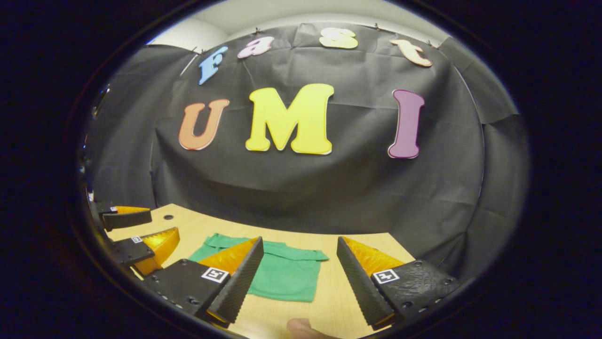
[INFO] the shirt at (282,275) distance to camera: 31 cm
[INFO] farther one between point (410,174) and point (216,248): point (410,174)
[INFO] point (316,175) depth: 55 cm
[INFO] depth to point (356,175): 53 cm
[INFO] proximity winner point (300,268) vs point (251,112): point (300,268)
